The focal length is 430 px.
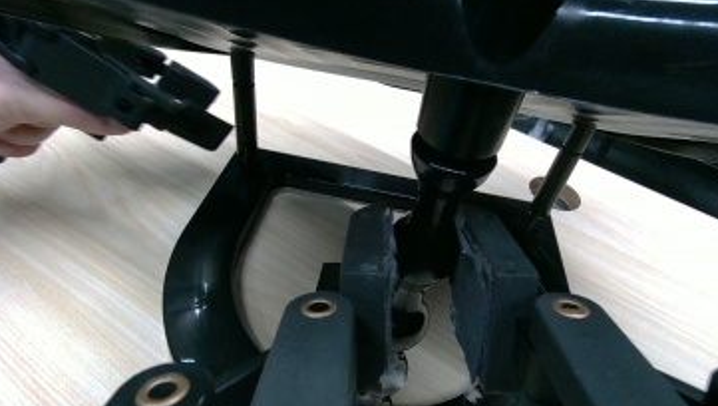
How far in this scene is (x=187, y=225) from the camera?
11.78 inches

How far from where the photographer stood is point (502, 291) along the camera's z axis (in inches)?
2.95

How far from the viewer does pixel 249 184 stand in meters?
0.339

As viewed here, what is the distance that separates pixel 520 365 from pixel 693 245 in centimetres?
40.0

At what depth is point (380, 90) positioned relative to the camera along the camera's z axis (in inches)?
20.03

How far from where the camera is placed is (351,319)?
69mm

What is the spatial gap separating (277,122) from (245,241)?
0.530ft

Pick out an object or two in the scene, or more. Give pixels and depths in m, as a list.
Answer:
- thick central stem (444, 176): 0.083 m

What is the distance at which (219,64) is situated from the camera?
0.500 meters

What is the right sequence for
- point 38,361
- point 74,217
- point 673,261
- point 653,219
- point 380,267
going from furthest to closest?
point 653,219
point 673,261
point 74,217
point 38,361
point 380,267

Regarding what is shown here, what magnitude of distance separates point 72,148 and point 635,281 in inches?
18.17

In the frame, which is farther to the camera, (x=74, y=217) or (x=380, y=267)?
(x=74, y=217)

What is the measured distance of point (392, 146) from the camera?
424 mm

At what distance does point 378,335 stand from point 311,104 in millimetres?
407

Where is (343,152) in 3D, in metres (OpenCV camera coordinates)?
(-0.014, -0.047, 0.405)

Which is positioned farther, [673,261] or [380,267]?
[673,261]

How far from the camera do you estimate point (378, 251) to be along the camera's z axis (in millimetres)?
84

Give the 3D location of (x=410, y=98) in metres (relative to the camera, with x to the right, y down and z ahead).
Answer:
(0.061, -0.121, 0.503)
